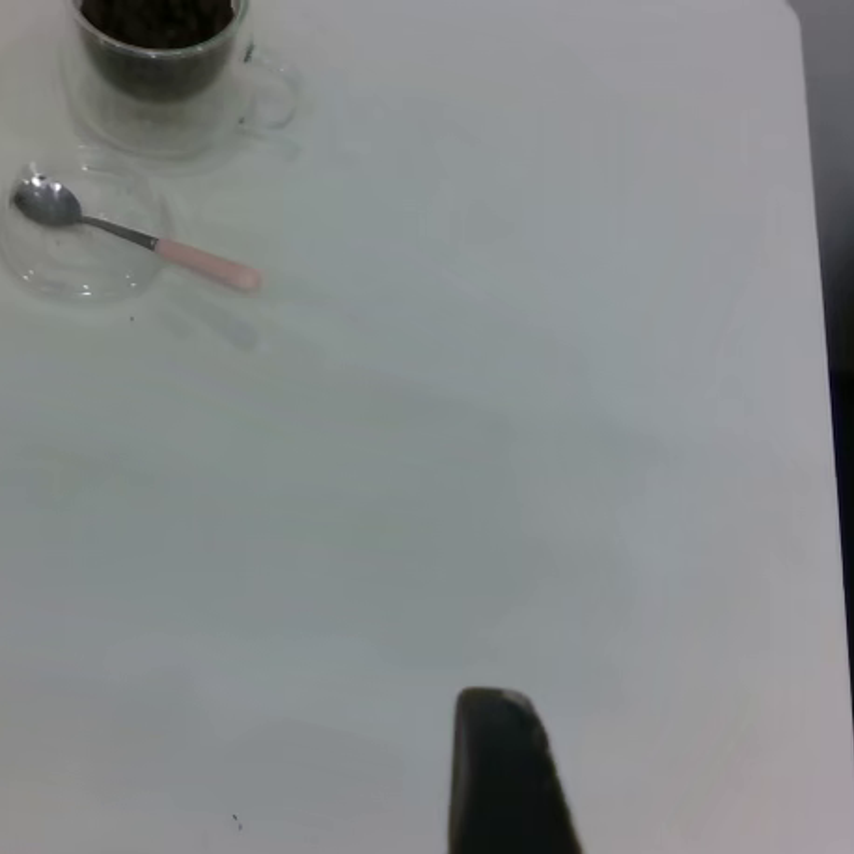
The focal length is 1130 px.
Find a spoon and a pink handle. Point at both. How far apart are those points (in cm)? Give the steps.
Spoon: at (45, 200), depth ≈ 57.2 cm
Pink handle: at (235, 275), depth ≈ 56.5 cm
Gap across the image ≈ 10.3 cm
Depth gap = 57.2 - 56.5 = 0.7 cm
Straight-line distance = √(gap across the image² + depth gap²) = √(10.3² + 0.7²) = 10.3 cm
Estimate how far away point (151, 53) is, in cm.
52.8
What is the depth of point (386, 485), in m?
0.52
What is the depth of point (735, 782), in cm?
47.0
